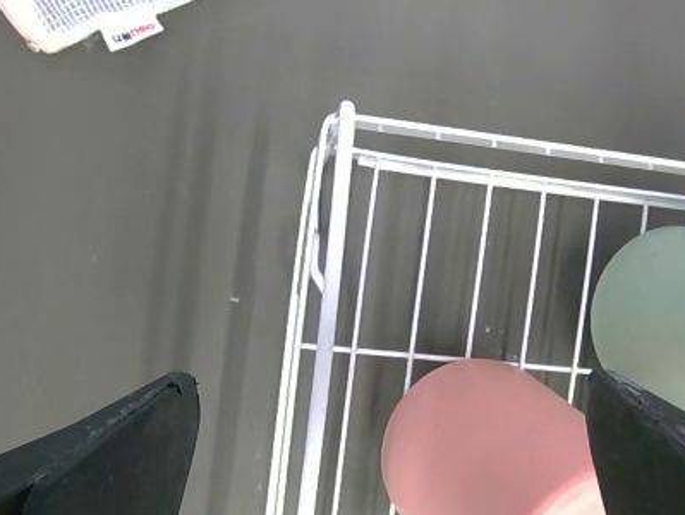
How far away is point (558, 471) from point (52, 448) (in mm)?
132

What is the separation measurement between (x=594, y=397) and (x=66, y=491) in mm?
102

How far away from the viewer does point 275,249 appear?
1.097 feet

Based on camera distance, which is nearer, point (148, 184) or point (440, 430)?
point (440, 430)

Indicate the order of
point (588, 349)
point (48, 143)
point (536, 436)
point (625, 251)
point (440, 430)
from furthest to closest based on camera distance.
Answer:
1. point (588, 349)
2. point (48, 143)
3. point (625, 251)
4. point (440, 430)
5. point (536, 436)

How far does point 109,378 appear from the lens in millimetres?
325

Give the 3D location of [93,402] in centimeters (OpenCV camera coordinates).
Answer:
(-11.9, 7.0, 32.3)

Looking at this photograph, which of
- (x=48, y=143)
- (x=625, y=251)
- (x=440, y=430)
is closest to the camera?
(x=440, y=430)

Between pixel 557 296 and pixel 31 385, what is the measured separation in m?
0.265

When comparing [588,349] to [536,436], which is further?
[588,349]

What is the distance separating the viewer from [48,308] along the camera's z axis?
12.69 inches

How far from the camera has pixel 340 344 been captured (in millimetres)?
335

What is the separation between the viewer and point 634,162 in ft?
0.838

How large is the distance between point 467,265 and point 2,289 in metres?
0.224

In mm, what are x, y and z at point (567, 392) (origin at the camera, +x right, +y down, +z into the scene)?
(120, 72, 348)

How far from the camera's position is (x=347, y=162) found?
201 mm

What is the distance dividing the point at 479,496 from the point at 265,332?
16.2 centimetres

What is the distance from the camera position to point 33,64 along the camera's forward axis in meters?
0.324

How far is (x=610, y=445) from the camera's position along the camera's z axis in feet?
0.413

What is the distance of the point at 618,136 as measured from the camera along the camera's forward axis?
1.167 feet

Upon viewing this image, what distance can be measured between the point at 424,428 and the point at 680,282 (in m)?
0.114

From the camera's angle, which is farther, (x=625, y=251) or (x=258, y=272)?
(x=258, y=272)

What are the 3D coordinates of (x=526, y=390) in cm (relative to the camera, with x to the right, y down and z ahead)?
(6.9, 5.0, 24.6)
